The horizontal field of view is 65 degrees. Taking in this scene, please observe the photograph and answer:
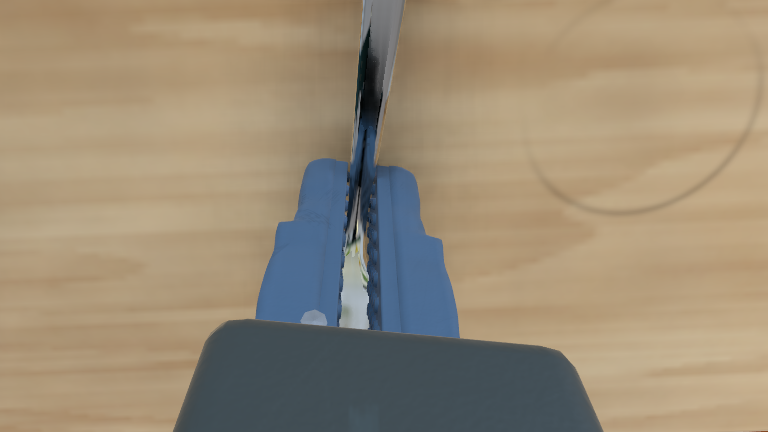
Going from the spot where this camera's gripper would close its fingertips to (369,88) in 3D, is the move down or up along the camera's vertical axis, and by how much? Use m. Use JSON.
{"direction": "up", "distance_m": 0.024}

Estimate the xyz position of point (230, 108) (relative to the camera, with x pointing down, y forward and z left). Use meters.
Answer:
(-0.031, 0.175, 0.045)

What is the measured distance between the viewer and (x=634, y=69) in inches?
6.79

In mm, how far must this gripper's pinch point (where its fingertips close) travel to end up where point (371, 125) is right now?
24

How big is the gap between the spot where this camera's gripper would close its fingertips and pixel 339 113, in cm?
2.5

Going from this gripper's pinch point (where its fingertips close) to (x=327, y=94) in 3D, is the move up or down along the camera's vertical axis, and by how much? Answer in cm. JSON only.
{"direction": "up", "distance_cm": 2.8}

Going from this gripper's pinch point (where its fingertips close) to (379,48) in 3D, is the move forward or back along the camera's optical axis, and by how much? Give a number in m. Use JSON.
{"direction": "back", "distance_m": 0.025}

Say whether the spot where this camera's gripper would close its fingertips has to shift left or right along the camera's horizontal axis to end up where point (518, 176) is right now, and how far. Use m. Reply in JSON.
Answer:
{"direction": "right", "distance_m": 0.049}

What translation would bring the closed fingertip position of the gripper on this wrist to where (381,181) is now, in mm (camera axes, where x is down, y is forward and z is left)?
(-2, -13, -6)

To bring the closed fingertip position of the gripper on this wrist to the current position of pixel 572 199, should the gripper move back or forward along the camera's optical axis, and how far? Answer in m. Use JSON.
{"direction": "forward", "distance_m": 0.023}

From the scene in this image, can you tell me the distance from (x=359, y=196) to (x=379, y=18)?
1.75 inches

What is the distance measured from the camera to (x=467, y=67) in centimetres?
17.1

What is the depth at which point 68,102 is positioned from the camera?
0.173 metres

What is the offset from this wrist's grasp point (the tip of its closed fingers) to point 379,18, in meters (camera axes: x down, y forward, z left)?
(-0.039, -0.028, -0.006)

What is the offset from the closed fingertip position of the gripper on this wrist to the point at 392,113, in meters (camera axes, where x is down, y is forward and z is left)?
(-0.023, 0.009, -0.010)

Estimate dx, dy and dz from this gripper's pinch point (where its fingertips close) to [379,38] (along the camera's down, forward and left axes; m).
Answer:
(-0.035, -0.026, -0.006)

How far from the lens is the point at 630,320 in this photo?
0.215 meters

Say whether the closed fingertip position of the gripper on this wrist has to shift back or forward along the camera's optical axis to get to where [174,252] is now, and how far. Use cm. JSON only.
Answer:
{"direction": "forward", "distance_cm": 2.9}
